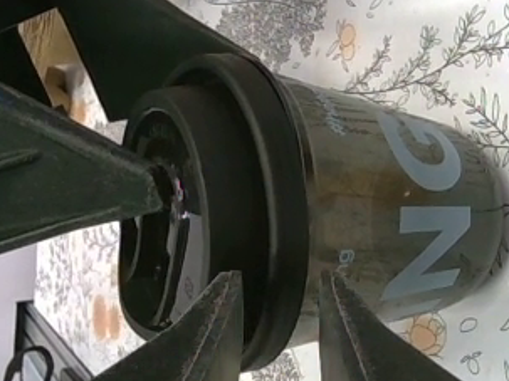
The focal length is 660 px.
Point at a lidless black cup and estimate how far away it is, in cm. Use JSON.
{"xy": [303, 182], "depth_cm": 15.3}
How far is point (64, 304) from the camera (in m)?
0.682
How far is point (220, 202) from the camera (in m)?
0.149
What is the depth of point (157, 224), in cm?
18.6
